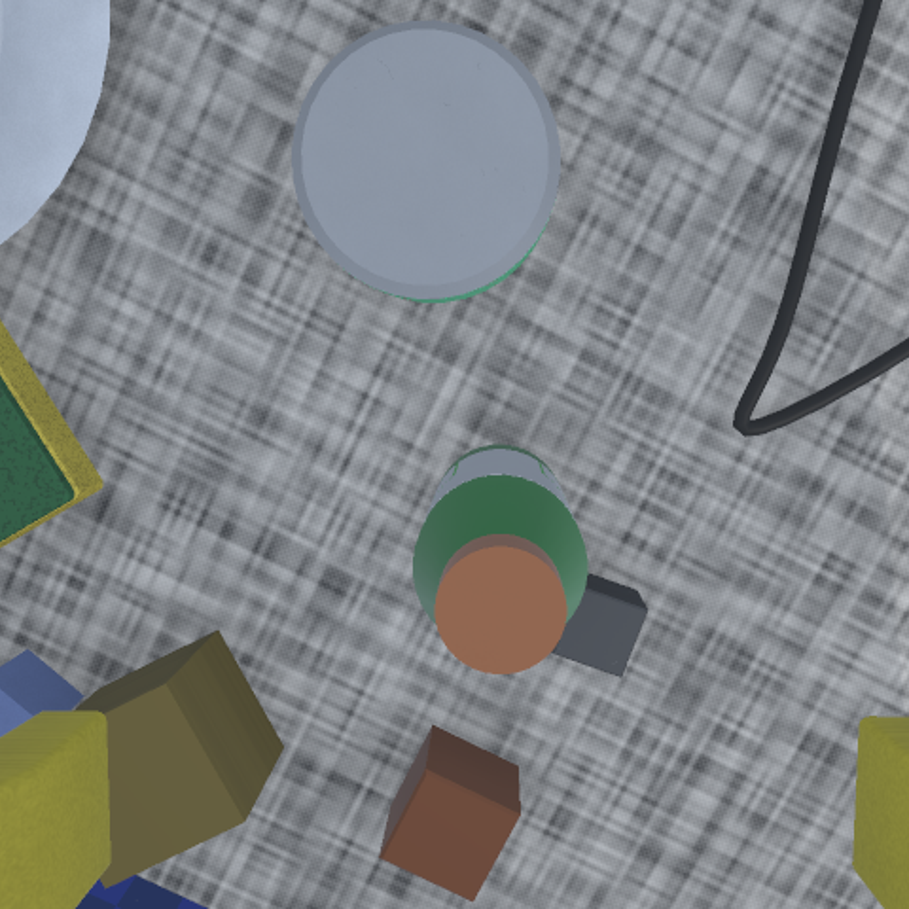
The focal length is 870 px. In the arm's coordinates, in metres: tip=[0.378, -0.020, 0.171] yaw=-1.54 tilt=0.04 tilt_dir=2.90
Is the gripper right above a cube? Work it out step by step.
Cube: pixel (603, 625)
Spot straight below the gripper: (488, 614)
Offset right in the picture ~ 0.039 m
Offset up in the picture ~ -0.035 m
Picture right, in the arm's axes = (cos(yaw), sin(yaw)) = (cos(-1.54), sin(-1.54)) = (0.031, -1.000)
Picture up, in the arm's axes = (-sin(yaw), cos(yaw)) = (1.000, 0.031)
Move = offset right * picture right + offset up * picture up = 0.039 * (0.031, -1.000) + (-0.035) * (1.000, 0.031) = (-0.034, -0.040) m
Target = tip + move = (0.378, -0.020) + (-0.034, -0.040) = (0.344, -0.060) m
Distance to move = sqrt((-0.034)**2 + (-0.040)**2) = 0.052 m
Lined up (within 0.02 m)? 0.052 >= 0.02, so no
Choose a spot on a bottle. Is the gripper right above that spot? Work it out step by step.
Bottle: pixel (500, 559)
Spot straight below the gripper: (488, 614)
Offset right in the picture ~ 0.003 m
Offset up in the picture ~ 0.013 m
Picture right, in the arm's axes = (cos(yaw), sin(yaw)) = (cos(-1.54), sin(-1.54)) = (0.031, -1.000)
Picture up, in the arm's axes = (-sin(yaw), cos(yaw)) = (1.000, 0.031)
Move = offset right * picture right + offset up * picture up = 0.003 * (0.031, -1.000) + 0.013 * (1.000, 0.031) = (0.013, -0.003) m
Target = tip + move = (0.378, -0.020) + (0.013, -0.003) = (0.391, -0.023) m
Distance to move = sqrt(0.013**2 + (-0.003)**2) = 0.013 m
Lined up (within 0.02 m)? 0.013 < 0.02, so yes
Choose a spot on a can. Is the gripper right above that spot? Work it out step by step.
Can: pixel (427, 161)
Spot straight below the gripper: (488, 614)
Offset right in the picture ~ -0.020 m
Offset up in the picture ~ 0.117 m
Picture right, in the arm's axes = (cos(yaw), sin(yaw)) = (cos(-1.54), sin(-1.54)) = (0.031, -1.000)
Picture up, in the arm's axes = (-sin(yaw), cos(yaw)) = (1.000, 0.031)
Move = offset right * picture right + offset up * picture up = -0.020 * (0.031, -1.000) + 0.117 * (1.000, 0.031) = (0.116, 0.024) m
Target = tip + move = (0.378, -0.020) + (0.116, 0.024) = (0.494, 0.004) m
Distance to move = sqrt(0.116**2 + 0.024**2) = 0.118 m
Lined up (within 0.02 m)? 0.118 >= 0.02, so no
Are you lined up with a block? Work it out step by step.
Block: pixel (180, 754)
Spot straight below the gripper: (488, 614)
Offset right in the picture ~ -0.098 m
Offset up in the picture ~ -0.070 m
Picture right, in the arm's axes = (cos(yaw), sin(yaw)) = (cos(-1.54), sin(-1.54)) = (0.031, -1.000)
Picture up, in the arm's axes = (-sin(yaw), cos(yaw)) = (1.000, 0.031)
Move = offset right * picture right + offset up * picture up = -0.098 * (0.031, -1.000) + (-0.070) * (1.000, 0.031) = (-0.073, 0.096) m
Target = tip + move = (0.378, -0.020) + (-0.073, 0.096) = (0.305, 0.076) m
Distance to move = sqrt((-0.073)**2 + 0.096**2) = 0.121 m
Lined up (within 0.02 m)? 0.121 >= 0.02, so no
